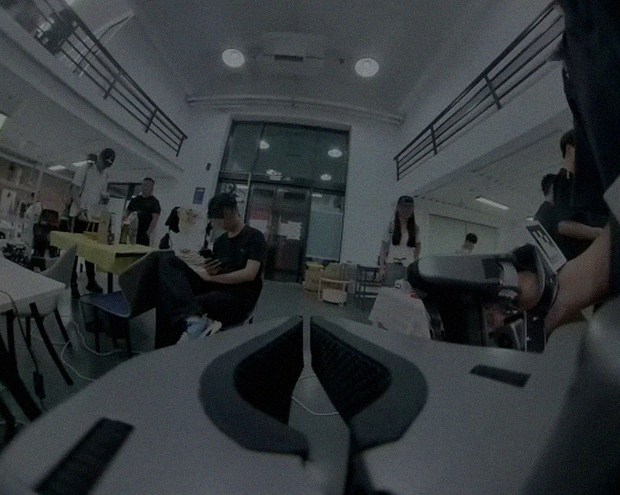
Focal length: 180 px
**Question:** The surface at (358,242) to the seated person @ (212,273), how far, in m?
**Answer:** 3.8m

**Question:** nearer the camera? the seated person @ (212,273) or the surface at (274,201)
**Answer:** the seated person @ (212,273)

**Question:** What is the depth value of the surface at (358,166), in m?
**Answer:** 4.4m

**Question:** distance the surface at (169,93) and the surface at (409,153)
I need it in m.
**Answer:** 6.2m

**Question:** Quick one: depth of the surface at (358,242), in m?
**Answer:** 4.4m

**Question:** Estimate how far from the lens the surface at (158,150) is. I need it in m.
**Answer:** 3.1m

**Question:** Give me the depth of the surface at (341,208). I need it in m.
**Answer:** 4.6m

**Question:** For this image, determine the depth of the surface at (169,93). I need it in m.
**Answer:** 2.8m

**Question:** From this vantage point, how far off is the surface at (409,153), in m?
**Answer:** 3.9m

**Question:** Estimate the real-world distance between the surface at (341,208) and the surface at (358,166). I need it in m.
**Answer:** 1.2m

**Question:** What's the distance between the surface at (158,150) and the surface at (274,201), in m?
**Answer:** 3.1m

